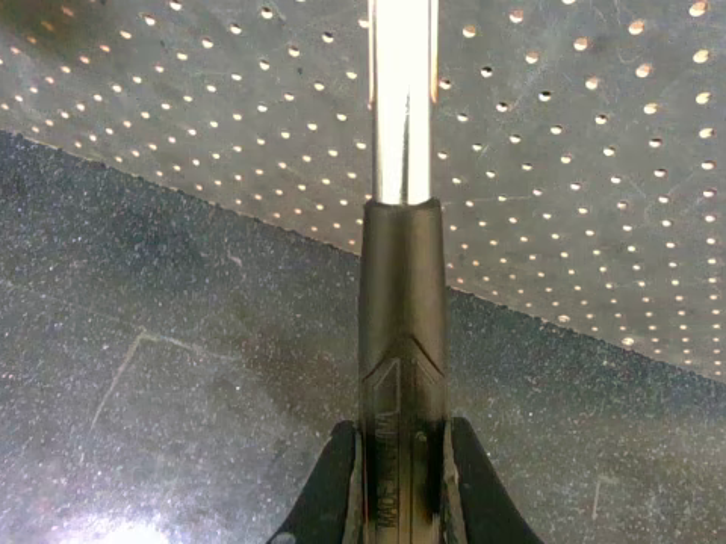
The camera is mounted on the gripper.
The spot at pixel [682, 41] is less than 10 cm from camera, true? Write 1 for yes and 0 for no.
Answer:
0
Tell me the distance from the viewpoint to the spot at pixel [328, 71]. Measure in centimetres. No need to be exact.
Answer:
21 cm
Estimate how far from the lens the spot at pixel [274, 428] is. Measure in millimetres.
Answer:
290 mm
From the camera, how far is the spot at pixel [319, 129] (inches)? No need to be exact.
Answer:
10 in
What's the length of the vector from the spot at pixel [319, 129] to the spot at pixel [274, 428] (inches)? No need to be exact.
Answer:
7 in
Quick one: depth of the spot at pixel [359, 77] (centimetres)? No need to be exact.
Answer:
21 cm
